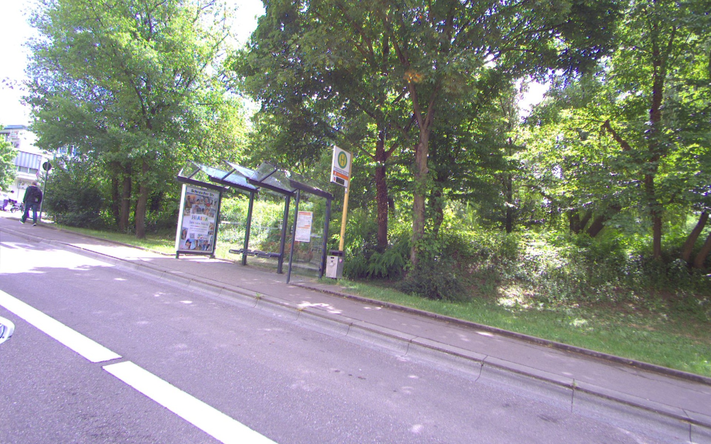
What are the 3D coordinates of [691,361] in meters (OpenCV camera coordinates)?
(5.27, 1.97, 5.76)

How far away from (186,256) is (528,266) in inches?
447

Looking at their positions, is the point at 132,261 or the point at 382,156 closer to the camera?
the point at 132,261

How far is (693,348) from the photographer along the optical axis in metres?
7.08

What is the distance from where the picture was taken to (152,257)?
413 inches

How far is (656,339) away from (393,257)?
21.6 feet

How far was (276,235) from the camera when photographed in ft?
56.3

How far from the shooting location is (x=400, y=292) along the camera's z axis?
31.5 feet

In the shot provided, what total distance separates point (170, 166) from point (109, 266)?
334 inches

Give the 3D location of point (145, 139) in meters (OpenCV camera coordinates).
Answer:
(-7.97, -3.35, 13.76)

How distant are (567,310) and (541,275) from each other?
88.4 inches

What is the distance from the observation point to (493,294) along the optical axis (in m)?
10.8

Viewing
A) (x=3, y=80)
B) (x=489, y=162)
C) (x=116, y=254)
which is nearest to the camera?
(x=116, y=254)

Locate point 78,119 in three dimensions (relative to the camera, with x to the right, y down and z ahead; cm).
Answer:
(-978, -381, 1283)

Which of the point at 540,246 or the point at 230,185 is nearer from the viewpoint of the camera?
the point at 230,185

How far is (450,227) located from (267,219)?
9.06m

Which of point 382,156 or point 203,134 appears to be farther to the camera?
point 203,134

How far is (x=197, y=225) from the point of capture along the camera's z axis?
461 inches

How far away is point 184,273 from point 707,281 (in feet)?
44.8

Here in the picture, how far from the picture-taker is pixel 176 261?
1030 centimetres

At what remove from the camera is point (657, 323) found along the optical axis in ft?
28.4

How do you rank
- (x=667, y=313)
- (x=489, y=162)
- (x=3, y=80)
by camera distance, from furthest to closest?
(x=3, y=80) > (x=489, y=162) > (x=667, y=313)

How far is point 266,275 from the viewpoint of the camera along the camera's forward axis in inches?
390
